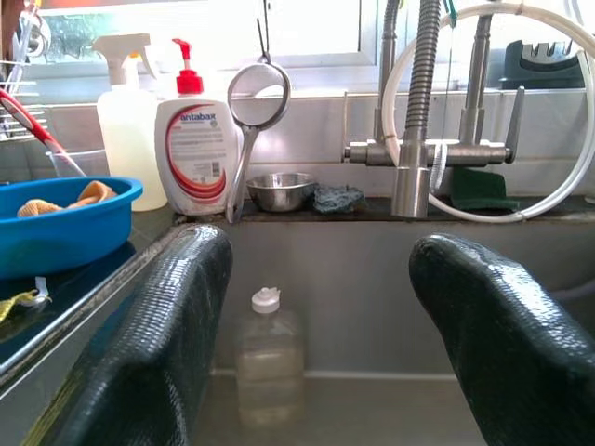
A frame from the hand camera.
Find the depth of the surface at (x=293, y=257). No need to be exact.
44 centimeters
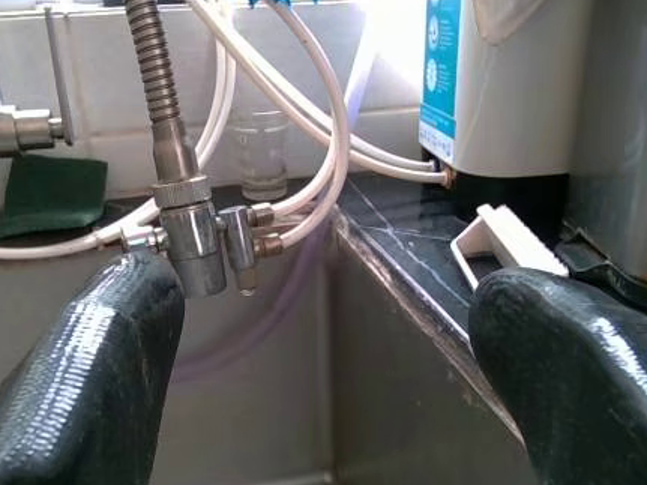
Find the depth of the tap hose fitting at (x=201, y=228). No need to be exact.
25 centimeters
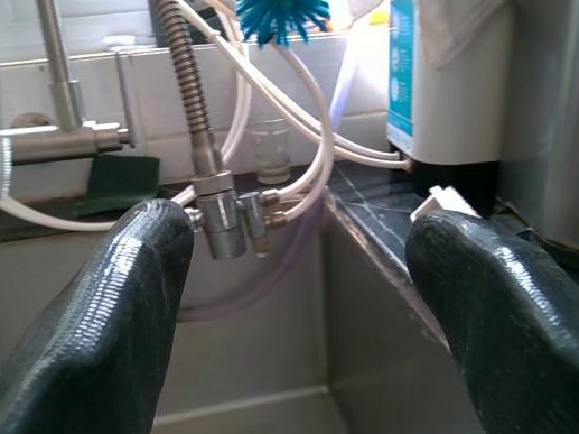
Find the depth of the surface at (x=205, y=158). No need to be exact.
25 centimeters
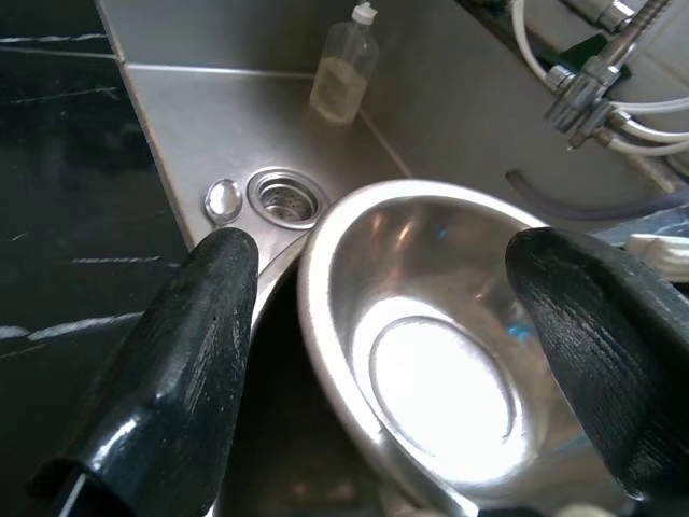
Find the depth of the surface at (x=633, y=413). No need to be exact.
7 centimeters
